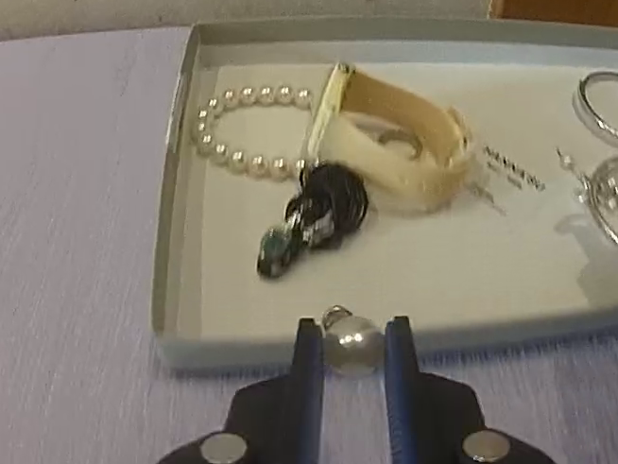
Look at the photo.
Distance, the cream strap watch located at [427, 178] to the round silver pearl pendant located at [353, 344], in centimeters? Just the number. 11.3
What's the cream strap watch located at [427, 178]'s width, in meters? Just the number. 0.067
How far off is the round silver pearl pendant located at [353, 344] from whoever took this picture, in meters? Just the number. 0.127
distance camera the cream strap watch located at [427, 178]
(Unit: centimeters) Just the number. 22.9
